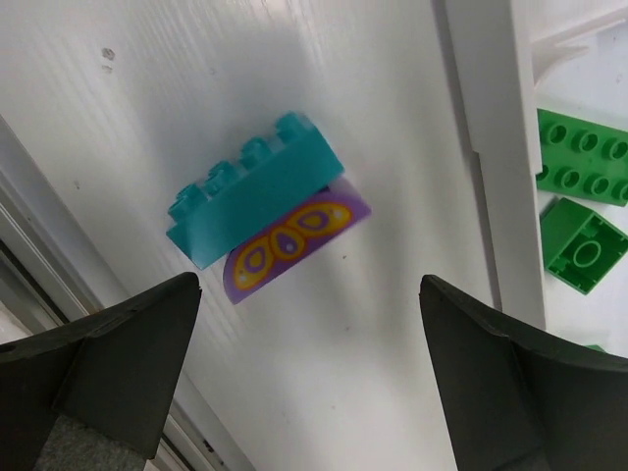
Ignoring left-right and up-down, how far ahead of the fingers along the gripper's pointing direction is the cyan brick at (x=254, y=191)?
1.4 cm
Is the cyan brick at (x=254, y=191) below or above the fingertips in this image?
above
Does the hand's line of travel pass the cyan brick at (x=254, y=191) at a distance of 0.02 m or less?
no
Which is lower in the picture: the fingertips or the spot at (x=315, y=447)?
the spot at (x=315, y=447)
